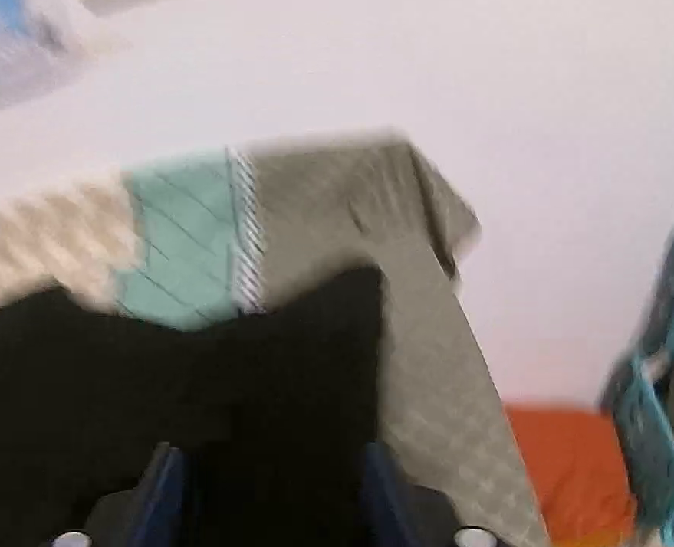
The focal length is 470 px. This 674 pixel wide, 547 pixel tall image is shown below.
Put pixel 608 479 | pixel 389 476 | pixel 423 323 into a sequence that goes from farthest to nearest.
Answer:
pixel 608 479, pixel 423 323, pixel 389 476

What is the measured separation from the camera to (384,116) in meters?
0.379

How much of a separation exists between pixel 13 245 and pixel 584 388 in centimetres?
72.0

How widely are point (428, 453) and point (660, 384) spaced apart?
54.6cm

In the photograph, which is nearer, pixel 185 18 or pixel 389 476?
pixel 389 476

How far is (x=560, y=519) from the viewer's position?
500mm

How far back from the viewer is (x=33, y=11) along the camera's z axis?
256 millimetres

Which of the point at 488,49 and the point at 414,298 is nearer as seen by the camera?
the point at 414,298

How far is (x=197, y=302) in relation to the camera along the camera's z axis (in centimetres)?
27.4

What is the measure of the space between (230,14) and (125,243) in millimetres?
201

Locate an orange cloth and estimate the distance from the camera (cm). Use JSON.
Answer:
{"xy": [567, 476], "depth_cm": 53.9}

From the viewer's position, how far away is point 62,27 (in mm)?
270

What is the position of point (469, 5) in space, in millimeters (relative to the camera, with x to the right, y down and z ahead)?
(119, -230, 347)

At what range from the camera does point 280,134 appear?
1.186 ft

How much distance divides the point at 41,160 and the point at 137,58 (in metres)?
0.117

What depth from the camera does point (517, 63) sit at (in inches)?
14.66

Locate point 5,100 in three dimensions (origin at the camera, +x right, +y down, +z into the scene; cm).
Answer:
(-25.1, -14.8, 28.9)

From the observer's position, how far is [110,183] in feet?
1.122

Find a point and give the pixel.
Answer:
(345, 314)
